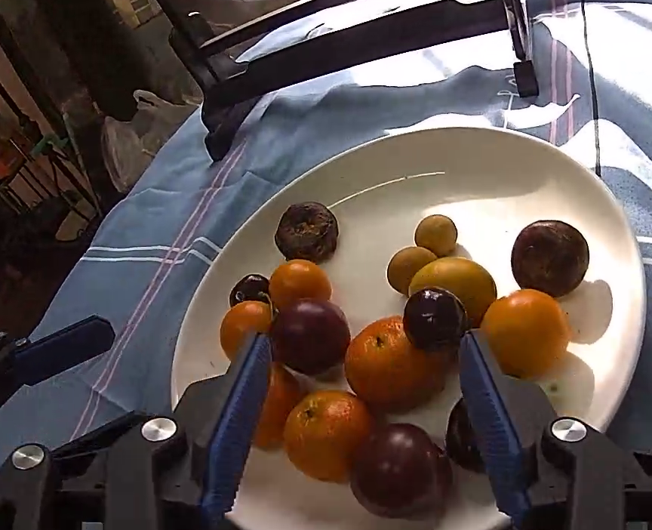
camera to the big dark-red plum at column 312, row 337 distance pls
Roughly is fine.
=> 22 cm
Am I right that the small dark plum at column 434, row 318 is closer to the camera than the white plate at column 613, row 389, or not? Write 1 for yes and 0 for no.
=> 0
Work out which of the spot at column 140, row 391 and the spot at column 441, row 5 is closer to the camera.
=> The spot at column 140, row 391
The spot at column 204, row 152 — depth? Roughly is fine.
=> 53 cm
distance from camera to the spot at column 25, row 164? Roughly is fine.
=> 248 cm
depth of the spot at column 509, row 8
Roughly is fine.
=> 31 cm
